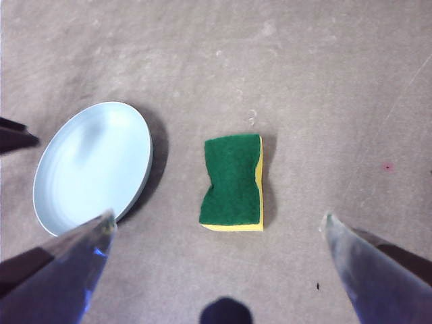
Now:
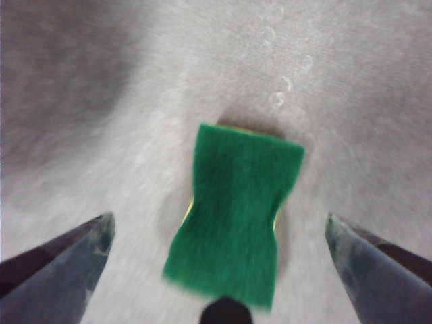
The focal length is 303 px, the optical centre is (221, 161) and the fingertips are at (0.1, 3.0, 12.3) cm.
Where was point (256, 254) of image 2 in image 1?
[245, 194]
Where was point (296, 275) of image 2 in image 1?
[283, 211]
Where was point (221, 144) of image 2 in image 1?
[215, 146]
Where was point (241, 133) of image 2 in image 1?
[223, 137]
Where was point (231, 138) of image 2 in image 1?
[219, 140]
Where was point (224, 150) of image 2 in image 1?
[217, 148]
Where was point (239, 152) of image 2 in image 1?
[224, 146]
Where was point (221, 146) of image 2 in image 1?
[215, 147]
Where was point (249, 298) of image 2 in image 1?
[245, 218]
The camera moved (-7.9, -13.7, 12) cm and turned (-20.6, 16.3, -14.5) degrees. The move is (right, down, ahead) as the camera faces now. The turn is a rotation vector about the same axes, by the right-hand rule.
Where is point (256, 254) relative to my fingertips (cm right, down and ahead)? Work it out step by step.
In image 1: (245, 194)
Lens distortion: small
Without the rotation = (245, 194) rotated by (20.6, -16.3, 14.5) degrees = (162, 77)
Parallax in y = 77 - 254 = -177 px
Pixels from centre = 77 - 161 = -84 px
Depth = (focal length * move down - pixels from centre * move ahead) / parallax = (303 * (-13.7) - (-84) * 12) / (-177) = (-4151.1 - (-1008)) / (-177) = -3143.1 / (-177) = 17.8 cm
Right of the camera = (x - centre x) * depth / focal length = (256 - 221) * 17.8 / 303 = 2.1 cm
Down from the camera = (y - centre y) * depth / focal length = (254 - 161) * 17.8 / 303 = 5.5 cm
Offset = (right, down, depth) - fingertips = (2.1, 5.5, 17.8) - (0.1, 3.0, 12.3) = (2.0, 2.5, 5.5) cm
Would closing now pinch that exact spot? no
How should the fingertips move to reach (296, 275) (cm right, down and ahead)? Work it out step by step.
In image 1: (283, 211)
Lens distortion: small
Without the rotation = (283, 211) rotated by (20.6, -16.3, 14.5) degrees = (196, 104)
Parallax in y = 104 - 275 = -171 px
Pixels from centre = 104 - 161 = -57 px
Depth = (focal length * move down - pixels from centre * move ahead) / parallax = (303 * (-13.7) - (-57) * 12) / (-171) = (-4151.1 - (-684)) / (-171) = -3467.1 / (-171) = 20.3 cm
Right of the camera = (x - centre x) * depth / focal length = (296 - 221) * 20.3 / 303 = 5.0 cm
Down from the camera = (y - centre y) * depth / focal length = (275 - 161) * 20.3 / 303 = 7.6 cm
Offset = (right, down, depth) - fingertips = (5.0, 7.6, 20.3) - (0.1, 3.0, 12.3) = (4.9, 4.6, 8.0) cm
Would closing now pinch that exact spot? no
